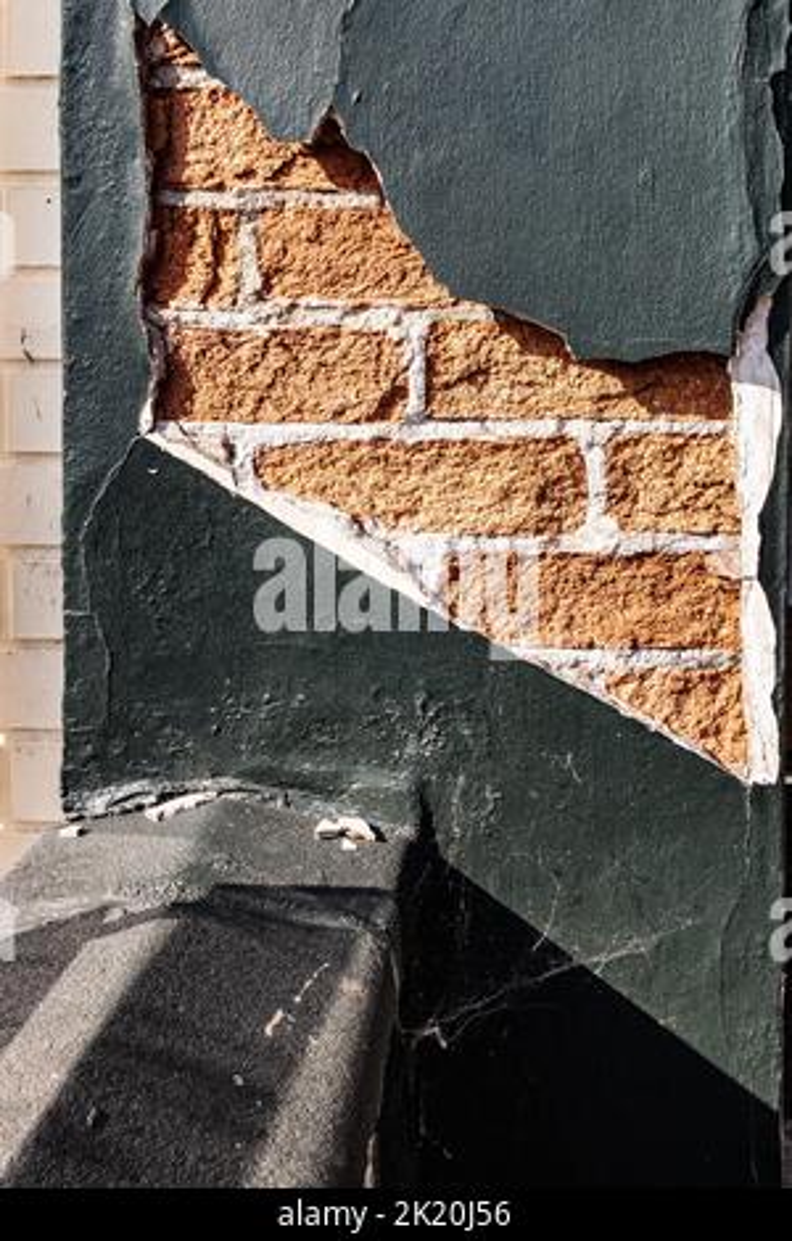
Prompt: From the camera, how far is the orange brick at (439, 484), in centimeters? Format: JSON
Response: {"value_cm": 178.7}

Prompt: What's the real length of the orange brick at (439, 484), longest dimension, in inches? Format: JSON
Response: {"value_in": 8.7}

